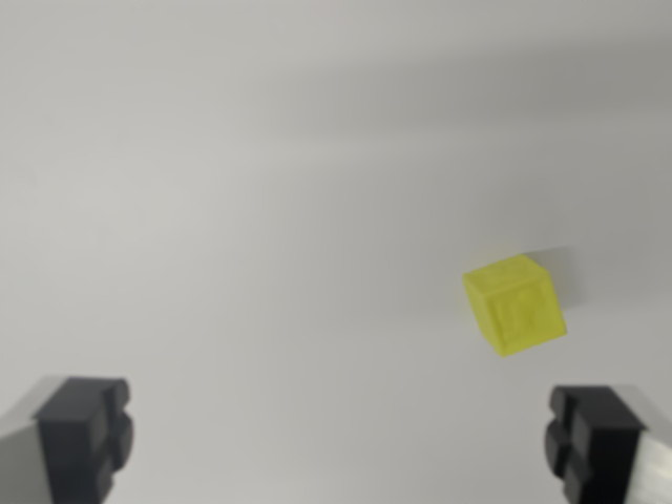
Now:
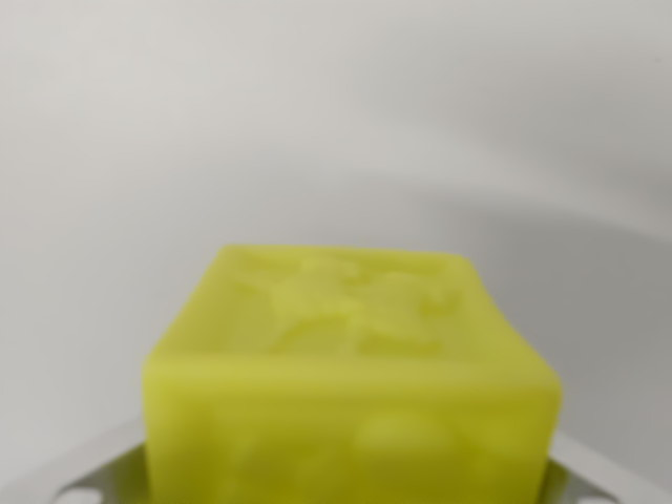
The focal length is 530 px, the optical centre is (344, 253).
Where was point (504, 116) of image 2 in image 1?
[556, 204]
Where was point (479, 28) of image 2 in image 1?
[528, 173]
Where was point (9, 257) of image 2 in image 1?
[348, 368]
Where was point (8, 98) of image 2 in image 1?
[328, 295]
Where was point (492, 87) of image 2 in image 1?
[545, 194]
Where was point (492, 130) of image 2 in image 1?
[554, 212]
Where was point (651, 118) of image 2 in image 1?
[627, 174]
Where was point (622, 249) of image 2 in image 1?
[642, 237]
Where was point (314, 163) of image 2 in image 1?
[475, 263]
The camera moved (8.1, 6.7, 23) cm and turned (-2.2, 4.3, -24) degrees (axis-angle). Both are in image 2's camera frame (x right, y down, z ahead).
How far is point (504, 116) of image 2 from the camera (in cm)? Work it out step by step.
In image 1: (556, 204)
Lens distortion: small
Without the rotation = (556, 204) rotated by (2.2, -4.3, 24) degrees = (518, 266)
Parallax in y = 266 - 116 = 150 px
Pixels from centre = 266 - 253 = 13 px
Depth = (focal length * move down - pixels from centre * move ahead) / parallax = (530 * 6.7 - 13 * 23) / 150 = (3551 - 299) / 150 = 3252 / 150 = 21.7 cm
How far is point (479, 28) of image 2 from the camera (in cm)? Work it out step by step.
In image 1: (528, 173)
Lens distortion: small
Without the rotation = (528, 173) rotated by (2.2, -4.3, 24) degrees = (506, 227)
Parallax in y = 227 - 28 = 199 px
Pixels from centre = 227 - 253 = -26 px
Depth = (focal length * move down - pixels from centre * move ahead) / parallax = (530 * 6.7 - (-26) * 23) / 199 = (3551 - (-598)) / 199 = 4149 / 199 = 20.8 cm
